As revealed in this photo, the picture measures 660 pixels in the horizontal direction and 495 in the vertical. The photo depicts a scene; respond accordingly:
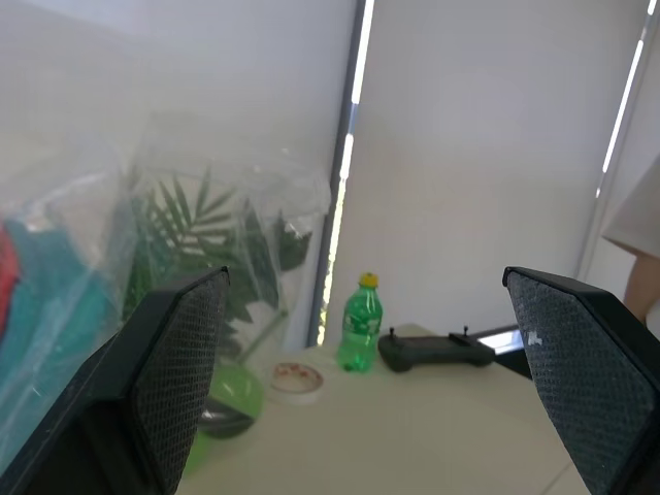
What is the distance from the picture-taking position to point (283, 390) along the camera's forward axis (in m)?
0.587

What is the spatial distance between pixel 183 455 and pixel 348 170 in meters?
0.932

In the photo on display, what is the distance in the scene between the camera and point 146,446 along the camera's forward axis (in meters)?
0.064

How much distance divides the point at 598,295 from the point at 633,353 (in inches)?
0.59

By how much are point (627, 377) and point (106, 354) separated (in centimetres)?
8.3

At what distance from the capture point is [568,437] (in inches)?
3.11

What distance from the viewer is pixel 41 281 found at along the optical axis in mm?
285

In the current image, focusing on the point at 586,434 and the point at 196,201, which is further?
the point at 196,201

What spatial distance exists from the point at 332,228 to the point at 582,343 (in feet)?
3.070

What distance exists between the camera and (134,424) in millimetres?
60

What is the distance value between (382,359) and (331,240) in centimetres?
34.9

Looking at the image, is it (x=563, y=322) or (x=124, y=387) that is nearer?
(x=124, y=387)

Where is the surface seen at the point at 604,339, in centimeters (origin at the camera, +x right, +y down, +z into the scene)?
(4.7, 1.6, 6.8)

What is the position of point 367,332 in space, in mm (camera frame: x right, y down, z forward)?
(63, 140, 675)

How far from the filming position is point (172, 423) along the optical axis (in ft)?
0.234

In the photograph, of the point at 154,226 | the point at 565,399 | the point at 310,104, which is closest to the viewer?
the point at 565,399

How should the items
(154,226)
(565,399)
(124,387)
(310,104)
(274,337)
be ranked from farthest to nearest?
(310,104), (274,337), (154,226), (565,399), (124,387)

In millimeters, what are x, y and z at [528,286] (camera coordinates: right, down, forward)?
(47, 9, 96)

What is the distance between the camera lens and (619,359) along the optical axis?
2.56 inches

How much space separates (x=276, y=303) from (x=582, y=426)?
0.393 meters

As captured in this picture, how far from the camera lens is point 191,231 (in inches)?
14.72

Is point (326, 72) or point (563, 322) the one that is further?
point (326, 72)

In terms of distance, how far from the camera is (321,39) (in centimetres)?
79.3
